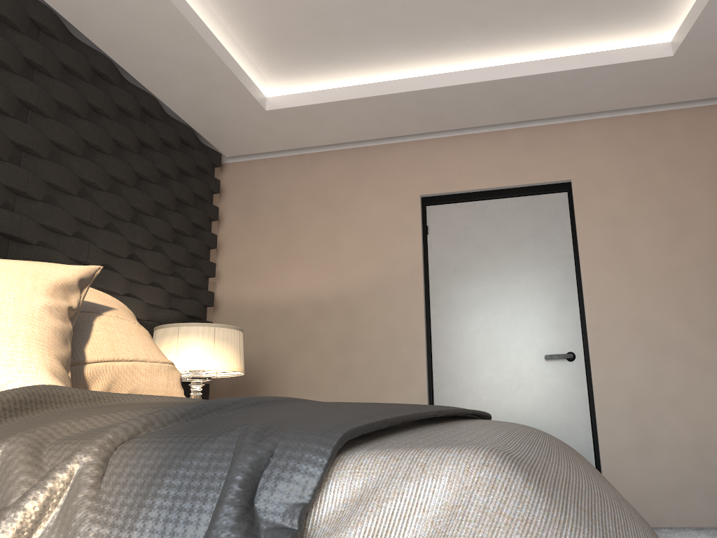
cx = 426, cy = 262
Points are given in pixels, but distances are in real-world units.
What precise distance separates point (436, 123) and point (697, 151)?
166 centimetres

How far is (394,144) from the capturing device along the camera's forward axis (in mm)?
4287

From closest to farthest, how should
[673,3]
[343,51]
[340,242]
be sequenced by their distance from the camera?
[673,3]
[343,51]
[340,242]

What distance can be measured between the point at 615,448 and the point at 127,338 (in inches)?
112

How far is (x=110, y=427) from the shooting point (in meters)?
0.63

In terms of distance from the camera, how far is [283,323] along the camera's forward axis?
4.12 meters

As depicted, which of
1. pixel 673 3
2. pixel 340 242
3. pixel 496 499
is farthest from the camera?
pixel 340 242

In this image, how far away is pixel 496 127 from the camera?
4.17 meters

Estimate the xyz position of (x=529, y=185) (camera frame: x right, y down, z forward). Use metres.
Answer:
(0.68, -0.51, 4.07)

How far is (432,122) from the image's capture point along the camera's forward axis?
13.2 ft

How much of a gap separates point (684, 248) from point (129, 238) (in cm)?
318

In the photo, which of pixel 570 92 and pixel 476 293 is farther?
pixel 476 293

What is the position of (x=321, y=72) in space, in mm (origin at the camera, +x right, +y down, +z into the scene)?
(-633, -1155, 3740)

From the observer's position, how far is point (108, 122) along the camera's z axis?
3.20 metres

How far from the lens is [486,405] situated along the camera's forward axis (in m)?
3.79

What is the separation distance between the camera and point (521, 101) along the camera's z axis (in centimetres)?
381

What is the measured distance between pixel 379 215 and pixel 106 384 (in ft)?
9.25

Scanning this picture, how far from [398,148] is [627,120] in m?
1.54

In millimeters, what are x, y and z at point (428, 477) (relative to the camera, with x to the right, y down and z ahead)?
(2, 173, 496)

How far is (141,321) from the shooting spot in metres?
3.34

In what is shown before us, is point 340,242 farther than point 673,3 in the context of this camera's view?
Yes

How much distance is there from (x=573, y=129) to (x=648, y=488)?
2250 mm

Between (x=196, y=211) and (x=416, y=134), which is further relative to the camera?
(x=416, y=134)
